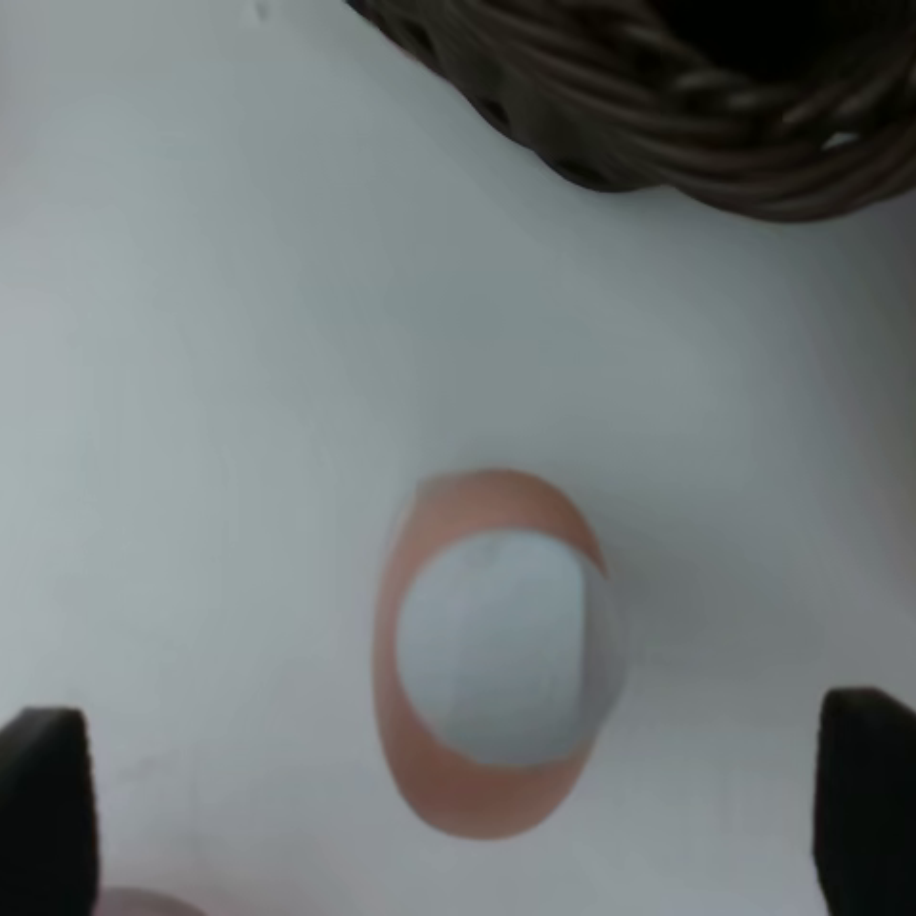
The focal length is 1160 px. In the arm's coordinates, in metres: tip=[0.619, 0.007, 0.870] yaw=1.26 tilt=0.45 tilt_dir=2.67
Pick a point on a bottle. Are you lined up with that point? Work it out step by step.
Bottle: at (495, 661)
Going straight down, the gripper lands at: (408, 695)
Error right in the picture ≈ 0.012 m
Error up in the picture ≈ 0.006 m
Picture right, in the arm's axes = (cos(yaw), sin(yaw)) = (cos(1.26), sin(1.26)) = (0.306, 0.952)
Picture up, in the arm's axes = (-sin(yaw), cos(yaw)) = (-0.952, 0.306)
Move = error right × picture right + error up × picture up = 0.012 × (0.306, 0.952) + 0.006 × (-0.952, 0.306) = (-0.002, 0.013) m
Goal = tip + move = (0.619, 0.007) + (-0.002, 0.013) = (0.617, 0.020) m
Distance to move = √((-0.002)² + 0.013²) = 0.013 m
Lined up (within 0.02 m)? 0.013 < 0.02, so yes
